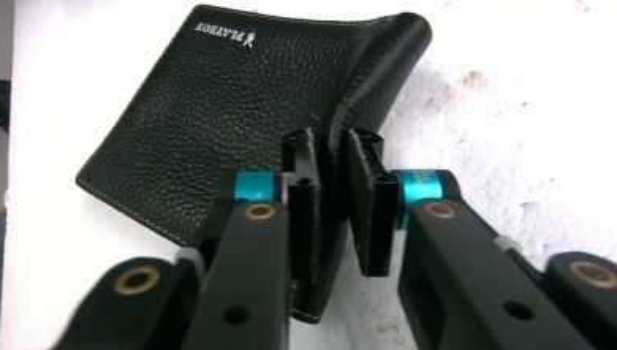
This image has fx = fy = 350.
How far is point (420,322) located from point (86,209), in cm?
14.2
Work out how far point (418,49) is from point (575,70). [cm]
5.5
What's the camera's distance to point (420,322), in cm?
7.3
